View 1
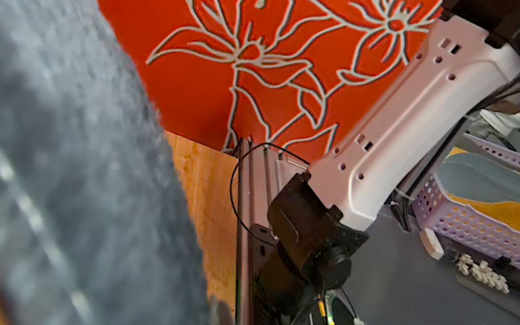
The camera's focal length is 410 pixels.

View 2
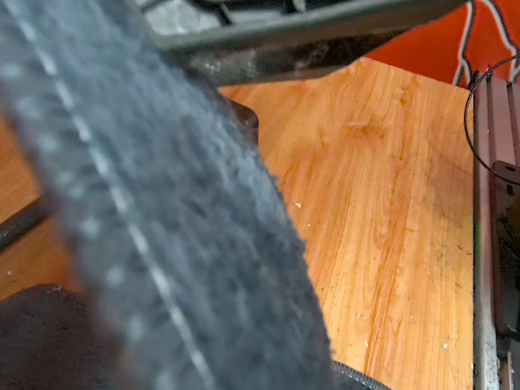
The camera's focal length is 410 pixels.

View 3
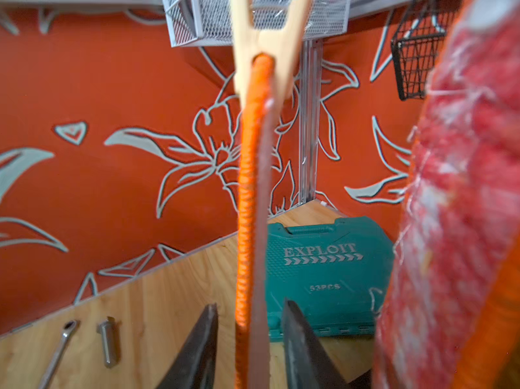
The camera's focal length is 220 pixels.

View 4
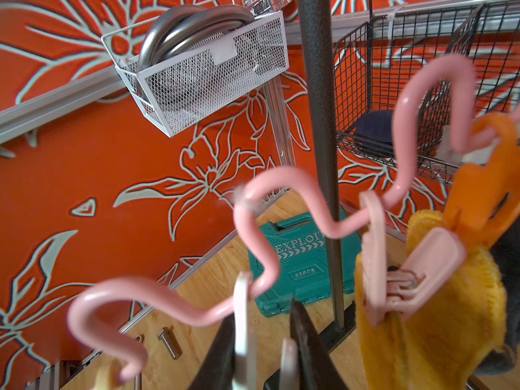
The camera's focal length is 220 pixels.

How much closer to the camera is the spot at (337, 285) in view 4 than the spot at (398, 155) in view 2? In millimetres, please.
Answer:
110
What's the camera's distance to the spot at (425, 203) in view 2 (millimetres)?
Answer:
350
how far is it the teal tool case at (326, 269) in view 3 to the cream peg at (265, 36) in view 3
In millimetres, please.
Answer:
313
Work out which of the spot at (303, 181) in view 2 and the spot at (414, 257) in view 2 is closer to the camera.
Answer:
spot at (414, 257) in view 2
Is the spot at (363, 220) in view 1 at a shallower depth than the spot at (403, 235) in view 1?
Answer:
yes
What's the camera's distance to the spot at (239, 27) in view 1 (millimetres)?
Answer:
653
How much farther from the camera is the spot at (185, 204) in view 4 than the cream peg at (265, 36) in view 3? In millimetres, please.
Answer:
492
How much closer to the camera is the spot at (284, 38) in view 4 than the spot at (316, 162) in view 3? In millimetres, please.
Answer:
226
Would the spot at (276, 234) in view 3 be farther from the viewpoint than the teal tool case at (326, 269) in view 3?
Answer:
yes
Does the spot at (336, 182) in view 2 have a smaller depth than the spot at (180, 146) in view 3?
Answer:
yes
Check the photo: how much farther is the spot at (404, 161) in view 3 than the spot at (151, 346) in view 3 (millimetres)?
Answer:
110
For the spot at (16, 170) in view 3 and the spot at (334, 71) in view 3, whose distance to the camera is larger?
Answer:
spot at (334, 71) in view 3
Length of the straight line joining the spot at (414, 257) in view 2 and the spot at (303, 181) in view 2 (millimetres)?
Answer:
111
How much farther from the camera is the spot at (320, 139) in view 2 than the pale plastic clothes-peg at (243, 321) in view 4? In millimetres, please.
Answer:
324
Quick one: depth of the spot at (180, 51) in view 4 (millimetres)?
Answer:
277
